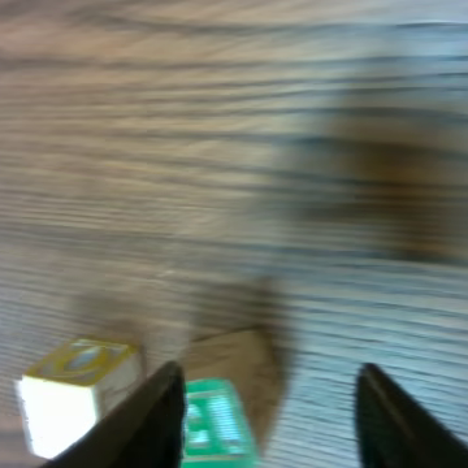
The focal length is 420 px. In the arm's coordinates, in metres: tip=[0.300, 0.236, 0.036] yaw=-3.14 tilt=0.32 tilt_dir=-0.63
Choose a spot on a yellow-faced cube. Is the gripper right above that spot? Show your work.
Yellow-faced cube: at (87, 375)
Spot straight below the gripper: (303, 308)
Gap right in the image: about -0.069 m
Gap up in the image: about -0.024 m
Image right, in the arm's axes = (cos(yaw), sin(yaw)) = (cos(-3.14), sin(-3.14)) = (-1.000, -0.002)
Image up, in the arm's axes = (-sin(yaw), cos(yaw)) = (0.002, -1.000)
Move = gap right * image right + gap up * image up = -0.069 * (-1.000, -0.002) + (-0.024) * (0.002, -1.000) = (0.069, 0.024) m
Target = tip + move = (0.300, 0.236) + (0.069, 0.024) = (0.369, 0.260) m
Length of the move = sqrt(0.069^2 + 0.024^2) = 0.073 m
Lined up (within 0.02 m)? 0.073 >= 0.02, so no
